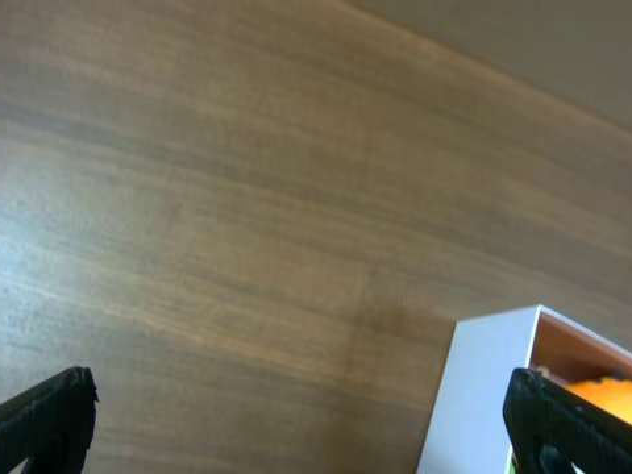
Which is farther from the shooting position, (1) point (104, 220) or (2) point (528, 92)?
(2) point (528, 92)

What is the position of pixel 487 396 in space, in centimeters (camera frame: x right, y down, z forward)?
(11.6, 10.8, 29.1)

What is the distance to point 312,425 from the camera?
30.9 centimetres

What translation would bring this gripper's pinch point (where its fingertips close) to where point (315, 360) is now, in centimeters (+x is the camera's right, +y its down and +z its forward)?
(0.3, 6.0, 23.0)

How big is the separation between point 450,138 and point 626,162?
0.247m

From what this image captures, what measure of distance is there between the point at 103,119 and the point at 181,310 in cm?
16.6

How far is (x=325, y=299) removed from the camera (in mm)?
344

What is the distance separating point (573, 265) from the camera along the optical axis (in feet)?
1.445

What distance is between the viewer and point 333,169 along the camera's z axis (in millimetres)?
387

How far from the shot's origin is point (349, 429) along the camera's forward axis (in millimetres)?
316

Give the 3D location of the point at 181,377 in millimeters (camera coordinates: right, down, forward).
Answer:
(-94, 97, 292)

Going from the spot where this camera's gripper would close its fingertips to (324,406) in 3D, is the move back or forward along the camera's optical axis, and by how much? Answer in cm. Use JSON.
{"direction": "forward", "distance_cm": 22.2}

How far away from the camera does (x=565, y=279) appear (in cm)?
43.1

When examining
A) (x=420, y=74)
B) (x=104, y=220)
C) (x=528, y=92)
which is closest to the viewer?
(x=104, y=220)

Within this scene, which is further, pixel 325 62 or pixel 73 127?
pixel 325 62

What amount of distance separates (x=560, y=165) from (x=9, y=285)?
0.531 m

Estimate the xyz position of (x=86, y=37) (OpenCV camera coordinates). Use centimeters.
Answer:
(-19.4, -16.8, 35.2)

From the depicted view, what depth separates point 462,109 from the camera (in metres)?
0.463

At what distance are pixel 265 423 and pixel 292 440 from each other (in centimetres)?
2.3

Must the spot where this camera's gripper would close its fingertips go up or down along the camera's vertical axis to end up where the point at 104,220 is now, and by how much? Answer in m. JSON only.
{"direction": "up", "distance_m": 0.046}

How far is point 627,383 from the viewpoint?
0.320 meters

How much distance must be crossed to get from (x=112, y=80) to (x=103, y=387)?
0.792ft

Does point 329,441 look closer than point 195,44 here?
Yes

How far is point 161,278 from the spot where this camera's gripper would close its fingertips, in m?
0.240

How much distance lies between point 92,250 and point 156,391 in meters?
0.109

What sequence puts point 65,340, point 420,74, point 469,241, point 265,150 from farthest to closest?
point 420,74, point 469,241, point 265,150, point 65,340

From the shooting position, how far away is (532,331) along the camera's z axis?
284mm
